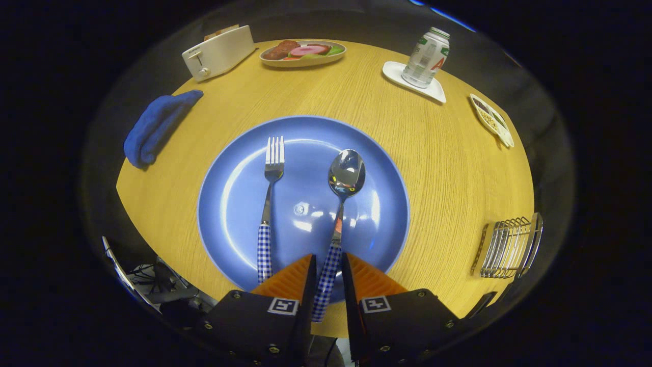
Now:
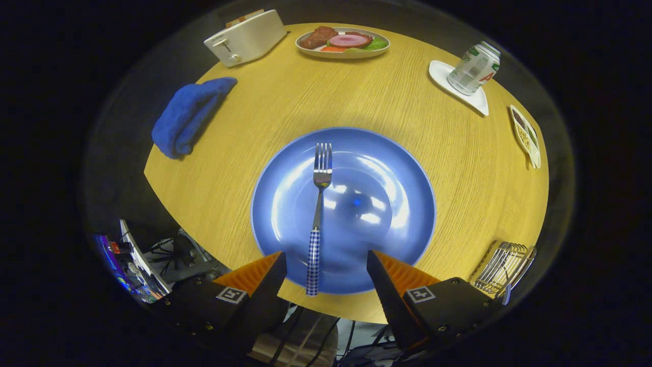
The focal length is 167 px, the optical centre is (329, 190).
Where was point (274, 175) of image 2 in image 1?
[223, 169]
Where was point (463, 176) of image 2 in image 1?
[431, 158]
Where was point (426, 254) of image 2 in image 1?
[410, 247]
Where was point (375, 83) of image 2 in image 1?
[328, 85]
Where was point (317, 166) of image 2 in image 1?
[268, 158]
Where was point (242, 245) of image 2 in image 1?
[196, 254]
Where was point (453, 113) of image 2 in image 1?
[409, 104]
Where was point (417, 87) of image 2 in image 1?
[371, 85]
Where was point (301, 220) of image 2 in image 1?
[252, 218]
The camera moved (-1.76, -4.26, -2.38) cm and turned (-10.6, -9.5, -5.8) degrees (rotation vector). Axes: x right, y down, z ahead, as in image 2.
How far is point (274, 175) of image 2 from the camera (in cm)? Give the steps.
Same point in image 1: (223, 169)
Lens distortion: too large to triangulate
Depth by eye ≈ 17.3 cm
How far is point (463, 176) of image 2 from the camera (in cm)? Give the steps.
Same point in image 1: (431, 158)
Lens distortion: too large to triangulate
Depth by eye ≈ 17.7 cm
